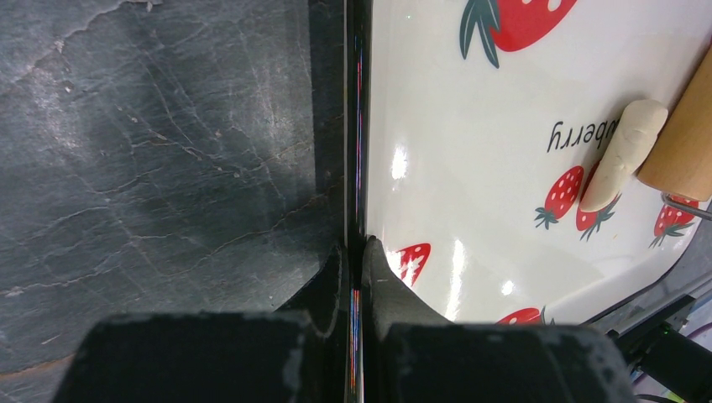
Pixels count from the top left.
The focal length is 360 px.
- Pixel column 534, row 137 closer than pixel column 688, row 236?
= yes
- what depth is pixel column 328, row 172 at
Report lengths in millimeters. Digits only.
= 136
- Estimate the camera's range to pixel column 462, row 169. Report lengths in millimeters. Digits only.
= 166
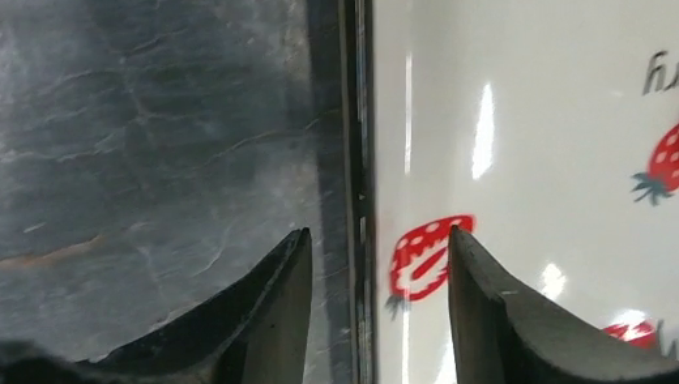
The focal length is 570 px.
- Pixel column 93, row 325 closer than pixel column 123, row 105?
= no
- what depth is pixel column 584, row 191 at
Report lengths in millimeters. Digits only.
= 216
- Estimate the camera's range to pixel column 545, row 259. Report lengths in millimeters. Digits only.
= 225
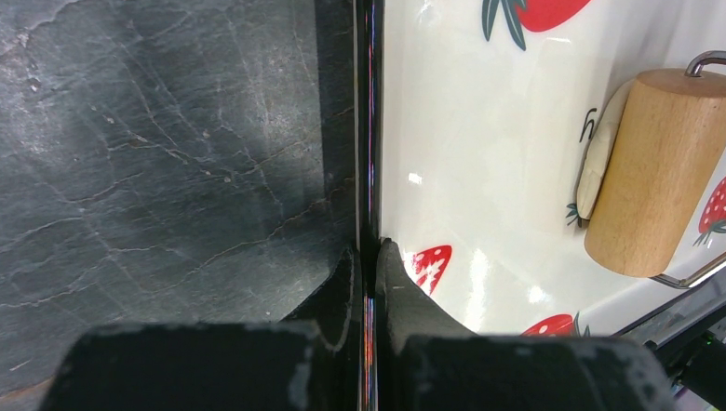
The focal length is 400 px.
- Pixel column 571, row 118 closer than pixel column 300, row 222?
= no
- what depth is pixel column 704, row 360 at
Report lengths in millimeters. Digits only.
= 406
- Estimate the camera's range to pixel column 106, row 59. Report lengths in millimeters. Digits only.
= 94
